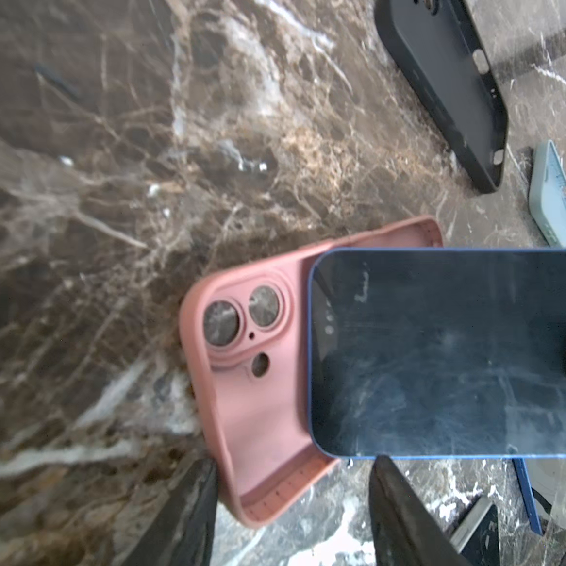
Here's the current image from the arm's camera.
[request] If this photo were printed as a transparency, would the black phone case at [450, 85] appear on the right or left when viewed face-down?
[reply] Left
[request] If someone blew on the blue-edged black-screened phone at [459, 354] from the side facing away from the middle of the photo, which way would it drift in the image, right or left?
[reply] Left
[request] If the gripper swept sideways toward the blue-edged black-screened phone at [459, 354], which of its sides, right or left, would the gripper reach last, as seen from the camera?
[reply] Right
